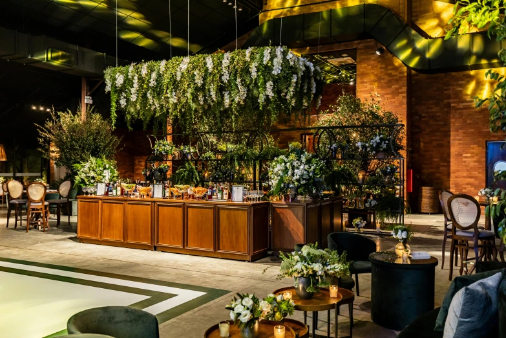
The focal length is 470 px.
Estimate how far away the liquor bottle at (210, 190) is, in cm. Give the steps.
Opposite edges: (210, 183), (210, 199)
True size ≈ 26.5 cm
Size in pixels = 199 - 183 = 16 px
Depth = focal length · true size / size in pixels = 470 · 26.5 / 16 = 778.4 cm
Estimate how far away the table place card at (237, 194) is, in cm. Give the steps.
Opposite edges: (237, 185), (237, 201)
True size ≈ 25.2 cm
Size in pixels = 201 - 185 = 16 px
Depth = focal length · true size / size in pixels = 470 · 25.2 / 16 = 740.2 cm
